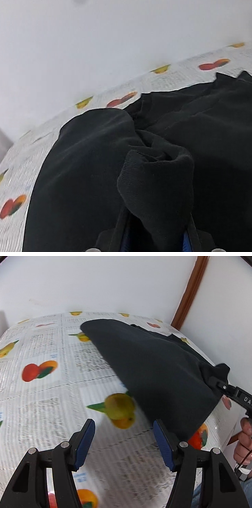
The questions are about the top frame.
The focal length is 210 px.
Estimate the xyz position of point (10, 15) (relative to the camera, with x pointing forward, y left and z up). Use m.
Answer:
(0.508, 0.354, 0.347)

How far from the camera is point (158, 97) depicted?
0.38 meters

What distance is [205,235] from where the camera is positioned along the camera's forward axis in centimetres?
8.1

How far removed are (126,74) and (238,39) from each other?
0.36 m

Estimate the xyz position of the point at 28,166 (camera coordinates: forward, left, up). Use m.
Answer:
(0.461, 0.235, -0.087)

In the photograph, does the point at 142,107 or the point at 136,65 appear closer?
the point at 142,107

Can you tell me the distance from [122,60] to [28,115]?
360 mm

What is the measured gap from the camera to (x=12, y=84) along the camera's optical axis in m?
0.62

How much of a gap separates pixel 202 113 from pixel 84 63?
43.4 cm

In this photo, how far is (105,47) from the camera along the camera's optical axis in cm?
57.5

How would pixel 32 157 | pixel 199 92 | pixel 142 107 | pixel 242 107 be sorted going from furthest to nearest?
1. pixel 32 157
2. pixel 142 107
3. pixel 199 92
4. pixel 242 107

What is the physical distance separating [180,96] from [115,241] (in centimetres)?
29.6

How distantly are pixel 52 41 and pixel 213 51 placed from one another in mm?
469

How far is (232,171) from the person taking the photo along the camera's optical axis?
16.9 cm

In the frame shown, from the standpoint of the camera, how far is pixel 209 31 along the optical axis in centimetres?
54.2

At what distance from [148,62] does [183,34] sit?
13.1 centimetres

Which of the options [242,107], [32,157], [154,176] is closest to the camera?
[154,176]

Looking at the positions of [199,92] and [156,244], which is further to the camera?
[199,92]

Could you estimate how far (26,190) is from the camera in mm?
375

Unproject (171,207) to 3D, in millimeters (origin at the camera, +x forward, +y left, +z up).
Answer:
(90, -20, -37)

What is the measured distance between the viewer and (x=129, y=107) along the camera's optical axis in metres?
0.40

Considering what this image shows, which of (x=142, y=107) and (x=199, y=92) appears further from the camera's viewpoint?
(x=142, y=107)

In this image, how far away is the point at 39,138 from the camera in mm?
574
